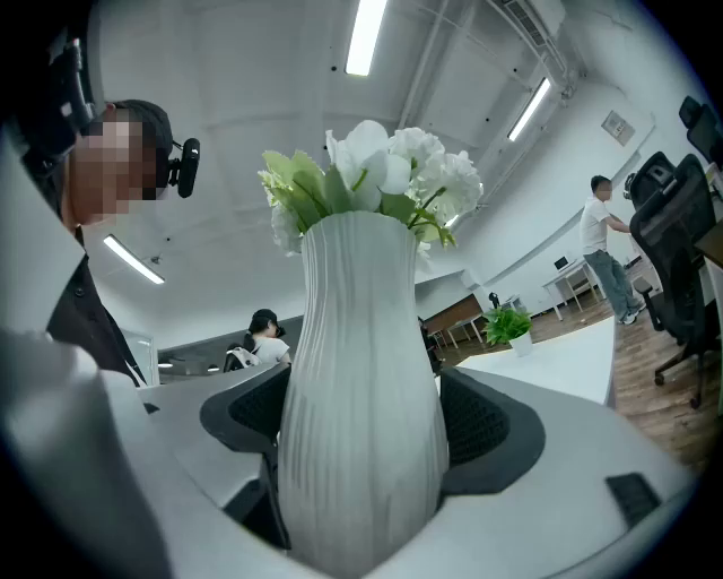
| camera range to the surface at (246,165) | 77.4in |
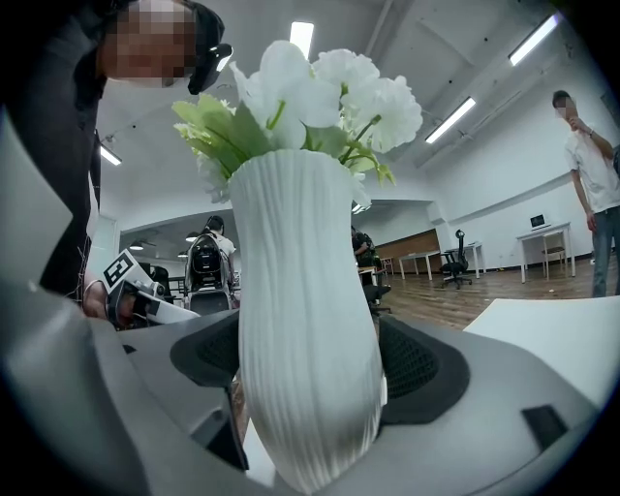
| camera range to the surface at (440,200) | 125.8in |
